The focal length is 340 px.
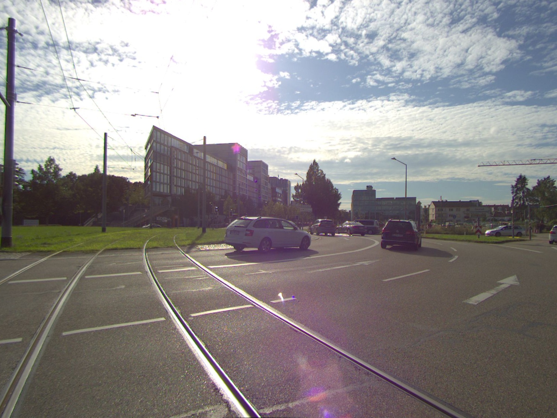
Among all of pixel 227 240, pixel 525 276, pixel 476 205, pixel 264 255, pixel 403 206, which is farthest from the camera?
pixel 403 206

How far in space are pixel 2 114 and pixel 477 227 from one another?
35408 mm

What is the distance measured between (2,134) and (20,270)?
756cm

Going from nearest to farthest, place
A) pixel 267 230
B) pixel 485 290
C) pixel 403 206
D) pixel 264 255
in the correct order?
pixel 485 290 → pixel 264 255 → pixel 267 230 → pixel 403 206

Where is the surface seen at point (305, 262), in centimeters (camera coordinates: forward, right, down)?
(1063, 82, 159)

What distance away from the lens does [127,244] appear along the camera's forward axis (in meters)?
14.5

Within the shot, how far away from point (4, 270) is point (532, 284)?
1250 centimetres

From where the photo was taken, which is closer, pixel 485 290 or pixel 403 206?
pixel 485 290

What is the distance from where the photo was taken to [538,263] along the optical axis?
39.2 feet

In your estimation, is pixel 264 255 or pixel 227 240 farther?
pixel 227 240

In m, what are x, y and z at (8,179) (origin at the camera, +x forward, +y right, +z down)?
(12.83, -10.45, -1.10)

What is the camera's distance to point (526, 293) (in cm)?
703

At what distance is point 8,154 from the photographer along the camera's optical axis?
41.9 ft

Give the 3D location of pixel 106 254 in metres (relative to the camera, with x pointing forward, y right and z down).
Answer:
(11.61, -5.97, 1.50)

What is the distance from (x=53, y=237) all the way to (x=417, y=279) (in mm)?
17487

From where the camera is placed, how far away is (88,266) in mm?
8966

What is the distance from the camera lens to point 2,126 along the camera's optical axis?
42.0 feet

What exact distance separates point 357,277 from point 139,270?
216 inches

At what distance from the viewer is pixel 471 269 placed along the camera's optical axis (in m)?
10.3

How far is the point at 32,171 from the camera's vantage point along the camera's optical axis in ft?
207

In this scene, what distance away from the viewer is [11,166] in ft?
43.4

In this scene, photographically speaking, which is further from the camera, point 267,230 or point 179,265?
point 267,230

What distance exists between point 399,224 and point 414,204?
987 inches
